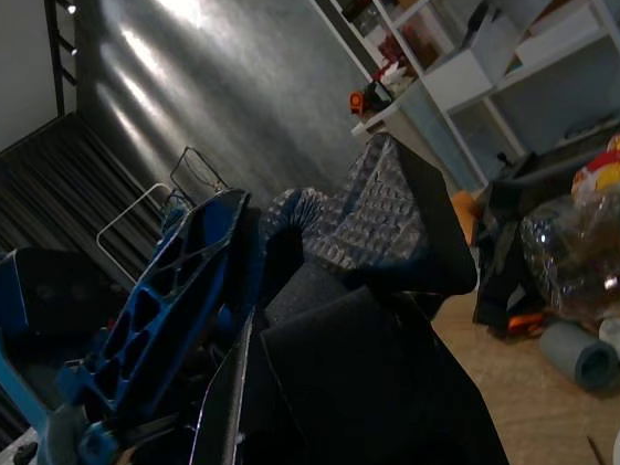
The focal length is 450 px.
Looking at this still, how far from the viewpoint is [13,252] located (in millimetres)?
174

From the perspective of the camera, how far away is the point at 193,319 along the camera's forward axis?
108 mm

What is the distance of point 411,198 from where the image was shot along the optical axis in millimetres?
71

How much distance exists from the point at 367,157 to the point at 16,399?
151 millimetres

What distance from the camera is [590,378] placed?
0.284 metres

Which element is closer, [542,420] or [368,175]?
[368,175]

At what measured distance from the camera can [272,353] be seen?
0.202ft

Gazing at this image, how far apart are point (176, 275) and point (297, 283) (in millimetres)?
43

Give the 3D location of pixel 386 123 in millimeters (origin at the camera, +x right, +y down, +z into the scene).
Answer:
(285, -411, 1695)

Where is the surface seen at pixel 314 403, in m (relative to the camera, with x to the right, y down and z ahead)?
(0.001, 0.022, 0.058)

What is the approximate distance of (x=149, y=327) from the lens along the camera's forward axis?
0.108 m

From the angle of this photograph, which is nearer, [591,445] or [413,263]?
[413,263]

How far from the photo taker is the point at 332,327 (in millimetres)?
62

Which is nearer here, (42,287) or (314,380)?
(314,380)

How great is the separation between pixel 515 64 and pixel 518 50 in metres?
0.071

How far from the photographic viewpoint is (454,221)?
0.253 ft

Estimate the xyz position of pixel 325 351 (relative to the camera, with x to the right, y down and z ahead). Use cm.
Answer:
(0.2, 1.6, 6.1)

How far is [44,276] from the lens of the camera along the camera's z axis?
178mm

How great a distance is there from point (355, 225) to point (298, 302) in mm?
16

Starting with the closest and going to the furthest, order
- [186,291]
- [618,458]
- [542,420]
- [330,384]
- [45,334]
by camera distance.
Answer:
1. [330,384]
2. [186,291]
3. [45,334]
4. [618,458]
5. [542,420]

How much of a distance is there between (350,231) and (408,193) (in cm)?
1.1

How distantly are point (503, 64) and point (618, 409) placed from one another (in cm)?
131.8

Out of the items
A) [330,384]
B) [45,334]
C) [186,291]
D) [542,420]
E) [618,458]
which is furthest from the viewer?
[542,420]
